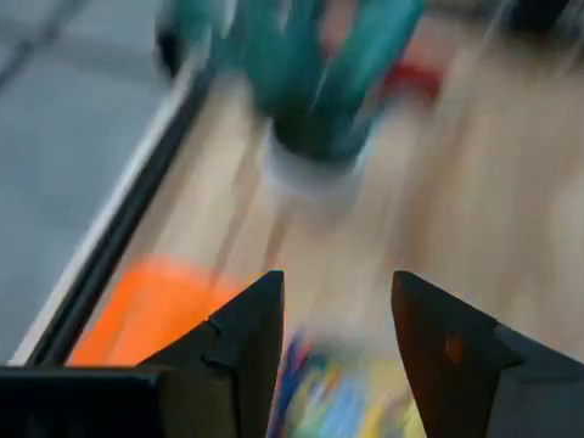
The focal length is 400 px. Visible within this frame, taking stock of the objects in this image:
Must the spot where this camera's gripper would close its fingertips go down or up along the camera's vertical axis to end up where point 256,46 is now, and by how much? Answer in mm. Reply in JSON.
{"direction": "up", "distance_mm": 138}

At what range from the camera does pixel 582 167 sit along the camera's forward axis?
41.0cm

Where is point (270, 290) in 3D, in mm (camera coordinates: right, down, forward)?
(-5, 16, 90)

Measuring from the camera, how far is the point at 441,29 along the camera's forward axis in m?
0.513

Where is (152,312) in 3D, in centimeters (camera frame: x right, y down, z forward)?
(-12.1, 8.2, 34.9)

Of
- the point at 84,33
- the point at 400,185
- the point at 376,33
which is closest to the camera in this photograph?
the point at 376,33

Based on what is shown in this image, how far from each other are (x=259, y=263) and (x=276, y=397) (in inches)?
4.74

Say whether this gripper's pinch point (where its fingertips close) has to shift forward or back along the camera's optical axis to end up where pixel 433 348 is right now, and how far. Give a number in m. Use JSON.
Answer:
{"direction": "back", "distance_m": 0.031}

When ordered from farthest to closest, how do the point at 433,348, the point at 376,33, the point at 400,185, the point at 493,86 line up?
1. the point at 493,86
2. the point at 400,185
3. the point at 376,33
4. the point at 433,348

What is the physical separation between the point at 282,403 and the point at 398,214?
208 millimetres

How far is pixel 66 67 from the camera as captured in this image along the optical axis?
1.543m

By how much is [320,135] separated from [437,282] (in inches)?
7.19

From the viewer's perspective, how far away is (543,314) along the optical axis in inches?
13.54

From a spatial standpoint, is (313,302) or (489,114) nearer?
(313,302)

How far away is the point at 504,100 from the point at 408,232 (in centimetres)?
21.9

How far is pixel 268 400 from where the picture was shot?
8.4 centimetres

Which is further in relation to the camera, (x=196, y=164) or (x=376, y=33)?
(x=196, y=164)

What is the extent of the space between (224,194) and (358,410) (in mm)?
237

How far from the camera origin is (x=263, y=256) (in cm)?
37.7

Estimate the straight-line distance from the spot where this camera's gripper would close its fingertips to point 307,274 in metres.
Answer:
0.262

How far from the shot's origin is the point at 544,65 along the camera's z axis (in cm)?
48.0

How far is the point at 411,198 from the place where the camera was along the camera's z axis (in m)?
0.401

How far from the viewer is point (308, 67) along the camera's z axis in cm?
26.9

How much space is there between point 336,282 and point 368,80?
0.599ft

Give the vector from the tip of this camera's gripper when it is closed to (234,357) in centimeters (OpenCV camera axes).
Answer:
(-2.4, 0.1, -4.8)

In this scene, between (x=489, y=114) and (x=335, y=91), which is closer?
(x=335, y=91)

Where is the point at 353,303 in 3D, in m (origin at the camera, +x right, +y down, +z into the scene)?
(0.056, 0.077, 0.355)
